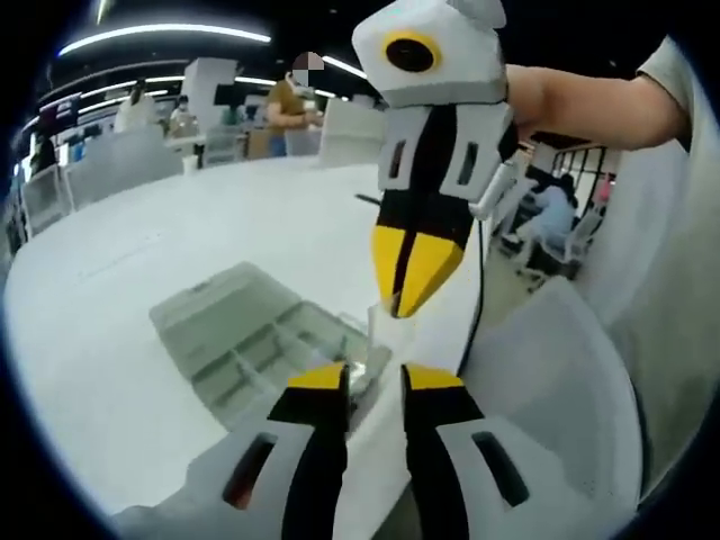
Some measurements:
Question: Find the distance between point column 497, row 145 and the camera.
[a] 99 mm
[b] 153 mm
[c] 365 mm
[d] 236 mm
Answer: a

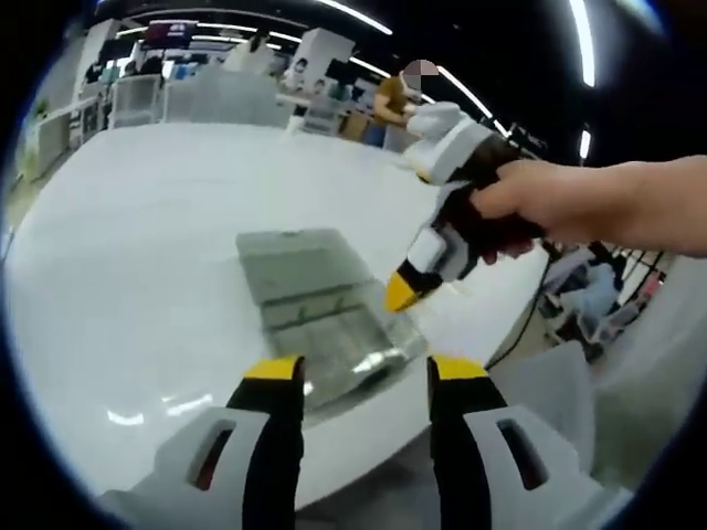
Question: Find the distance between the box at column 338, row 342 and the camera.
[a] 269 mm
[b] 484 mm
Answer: a

